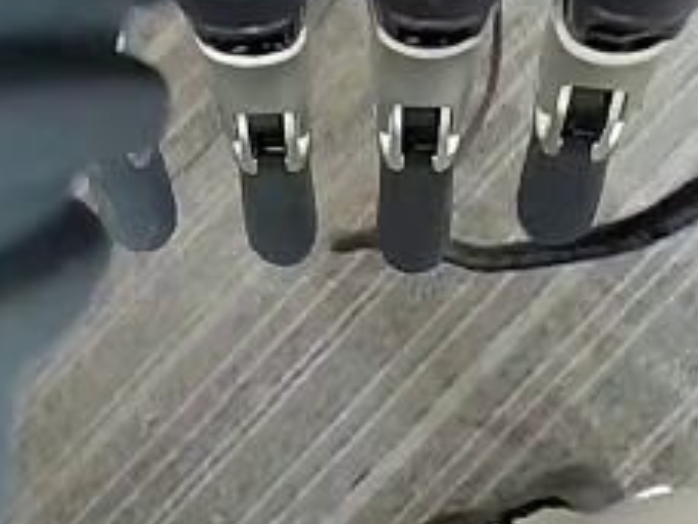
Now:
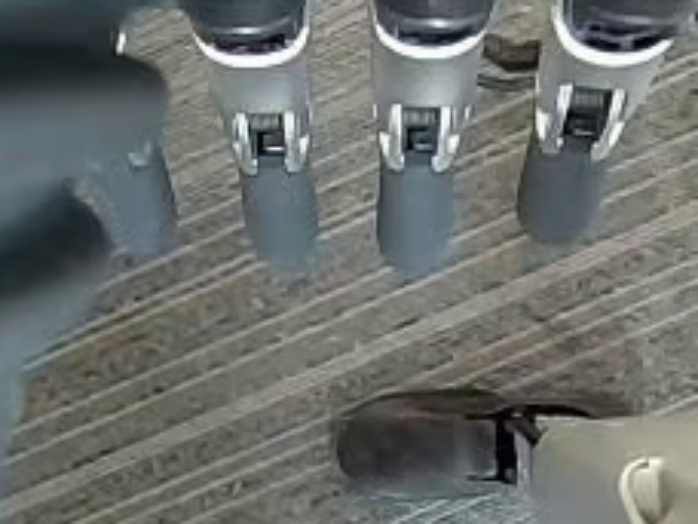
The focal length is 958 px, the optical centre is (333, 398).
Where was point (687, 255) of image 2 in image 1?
[589, 308]
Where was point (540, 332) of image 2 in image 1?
[483, 436]
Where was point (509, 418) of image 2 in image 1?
out of view
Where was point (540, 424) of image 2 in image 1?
out of view
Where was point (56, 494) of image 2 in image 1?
out of view
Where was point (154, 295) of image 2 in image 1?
out of view
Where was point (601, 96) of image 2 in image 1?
on the gripper
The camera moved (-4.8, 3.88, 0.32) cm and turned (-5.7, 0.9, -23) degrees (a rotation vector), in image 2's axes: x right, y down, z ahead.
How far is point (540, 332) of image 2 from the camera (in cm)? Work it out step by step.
In image 1: (483, 436)
Lens distortion: small
Without the rotation = (483, 436) rotated by (5.7, -0.9, 23) degrees = (460, 396)
Disparity in x = 460 − 540 = -80 px
Pixels from centre = 460 − 333 = 127 px
Depth = (focal length × move right − pixels from centre × move ahead) / disparity = (958 × (-4.8) − 127 × 0.32) / (-80) = (-4598.4 − 40.64) / (-80) = -4639.04 / (-80) = 58.0 cm
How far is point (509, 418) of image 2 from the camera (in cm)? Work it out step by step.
In image 1: out of view, so can't triangulate
Depth ≈ 55.1 cm
